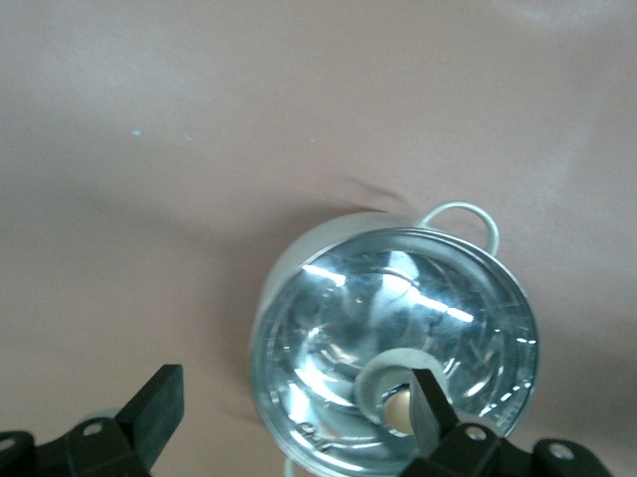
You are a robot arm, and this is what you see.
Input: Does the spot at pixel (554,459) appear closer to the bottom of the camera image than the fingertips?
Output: Yes.
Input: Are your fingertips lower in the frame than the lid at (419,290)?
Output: Yes.
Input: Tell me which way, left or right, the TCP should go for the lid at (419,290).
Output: Right.
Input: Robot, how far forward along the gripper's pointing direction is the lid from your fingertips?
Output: I'd say 0.231 metres.
